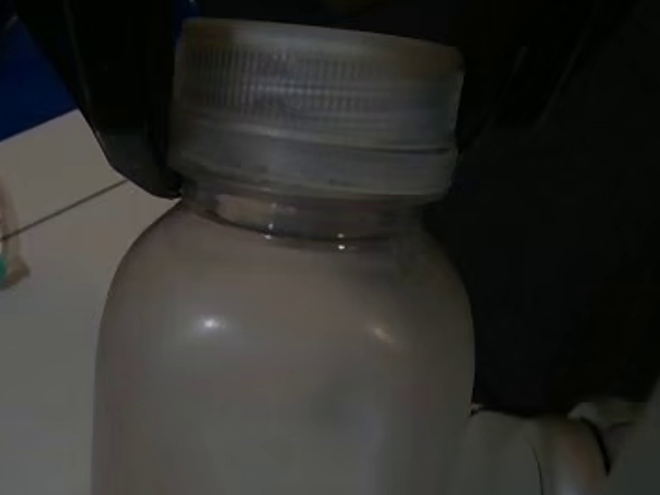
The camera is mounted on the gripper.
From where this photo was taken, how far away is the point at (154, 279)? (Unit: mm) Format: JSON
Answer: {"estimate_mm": 95}
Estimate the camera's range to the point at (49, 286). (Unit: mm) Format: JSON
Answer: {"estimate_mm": 549}
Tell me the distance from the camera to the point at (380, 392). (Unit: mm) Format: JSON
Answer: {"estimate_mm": 96}
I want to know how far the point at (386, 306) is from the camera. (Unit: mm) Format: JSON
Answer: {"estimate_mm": 93}
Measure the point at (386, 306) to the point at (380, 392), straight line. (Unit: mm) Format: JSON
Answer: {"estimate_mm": 12}
